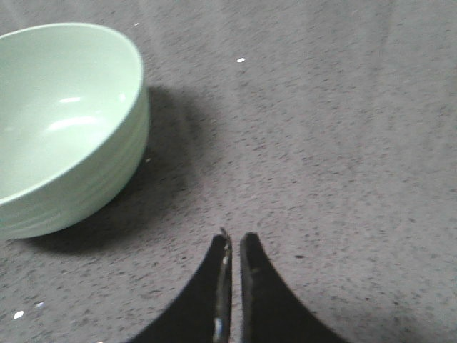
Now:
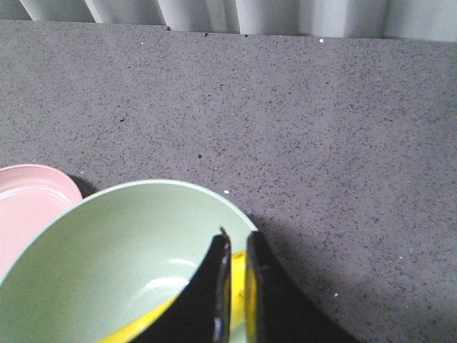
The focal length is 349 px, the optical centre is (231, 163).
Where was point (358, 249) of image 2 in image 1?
[232, 89]
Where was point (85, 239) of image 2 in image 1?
out of view
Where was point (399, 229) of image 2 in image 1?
[264, 72]
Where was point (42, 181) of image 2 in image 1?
out of view
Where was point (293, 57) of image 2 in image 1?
out of view
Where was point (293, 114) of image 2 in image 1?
[180, 18]
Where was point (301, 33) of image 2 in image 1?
out of view
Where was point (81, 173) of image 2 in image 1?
out of view
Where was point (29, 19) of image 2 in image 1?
out of view
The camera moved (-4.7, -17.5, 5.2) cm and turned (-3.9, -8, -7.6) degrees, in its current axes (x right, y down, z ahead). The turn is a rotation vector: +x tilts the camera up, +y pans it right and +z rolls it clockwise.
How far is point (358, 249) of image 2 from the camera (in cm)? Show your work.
Same point in image 1: (232, 89)
Lens distortion: small
With the camera's turn undone = (232, 89) rotated by (3.9, 8, 7.6) degrees = (293, 67)
Shift in y = 67 − 249 = -182 px
Pixels from centre = 67 − 163 = -96 px
Depth = (focal length × move down − pixels from centre × move ahead) ÷ shift = (349 × (-17.5) − (-96) × 5.2) ÷ (-182) = (-6107.5 − (-499.2)) ÷ (-182) = -5608.3 ÷ (-182) = 30.8 cm
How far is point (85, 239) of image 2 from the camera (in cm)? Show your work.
Same point in image 1: out of view, so can't triangulate
Depth by eye ≈ 28.5 cm
